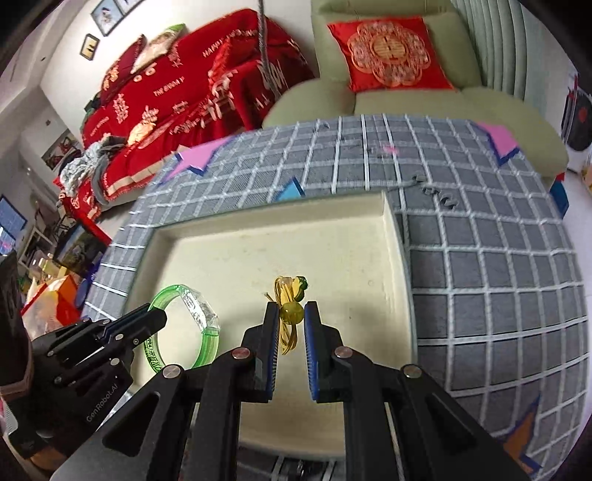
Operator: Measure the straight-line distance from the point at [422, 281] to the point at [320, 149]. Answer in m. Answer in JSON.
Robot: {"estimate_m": 0.227}
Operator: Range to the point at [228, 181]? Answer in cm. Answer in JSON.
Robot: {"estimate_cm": 32.3}
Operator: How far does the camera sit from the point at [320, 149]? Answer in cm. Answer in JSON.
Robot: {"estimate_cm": 29.9}
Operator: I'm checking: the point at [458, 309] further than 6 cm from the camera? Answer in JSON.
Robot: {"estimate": true}
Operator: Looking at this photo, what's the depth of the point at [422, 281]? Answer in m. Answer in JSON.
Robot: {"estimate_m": 0.167}
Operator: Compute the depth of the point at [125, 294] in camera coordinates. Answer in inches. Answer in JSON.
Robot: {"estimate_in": 10.7}
